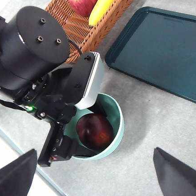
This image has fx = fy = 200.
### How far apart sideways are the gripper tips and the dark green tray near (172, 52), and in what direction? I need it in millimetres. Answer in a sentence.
The horizontal offset in the image from the tool tip to the dark green tray near (172, 52) is 146 millimetres right.

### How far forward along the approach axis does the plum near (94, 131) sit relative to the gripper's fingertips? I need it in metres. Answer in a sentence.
Counting only the direction the gripper points, the plum near (94, 131) is ahead of the jaw tips by 0.18 metres.

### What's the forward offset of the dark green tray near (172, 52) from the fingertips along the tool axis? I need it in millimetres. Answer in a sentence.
The fingertips would draw level with the dark green tray near (172, 52) after a forward move of 291 millimetres.

